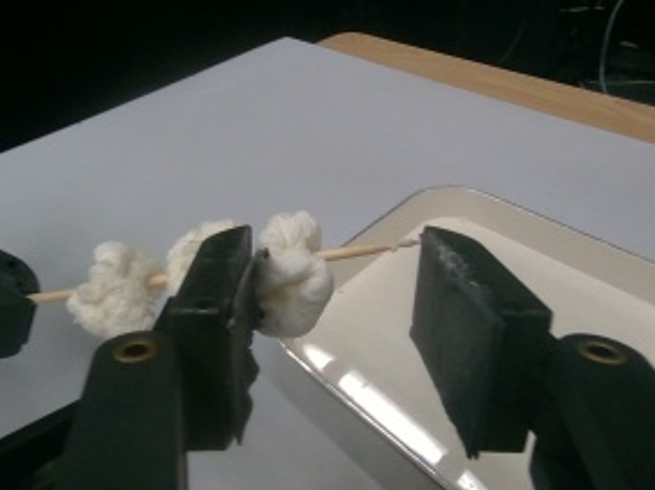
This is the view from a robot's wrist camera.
Guess how far point column 612, row 271 is from the lens. I need it in cm. Format: JSON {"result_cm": 25.2}
I need to know which is nearer the camera, point column 188, row 370 or point column 8, row 410. Format: JSON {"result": "point column 188, row 370"}
Depth comparison between point column 59, row 280 and point column 5, row 218: which is farther? Format: JSON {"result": "point column 5, row 218"}
How far is it from point column 59, row 280 over to point column 612, row 271, in cm? Format: JSON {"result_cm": 29.3}
depth of point column 269, row 486
I need it in cm. Format: JSON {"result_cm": 18.9}
How far from the camera would you say point column 609, row 188 is, in cm? Format: JSON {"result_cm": 31.8}
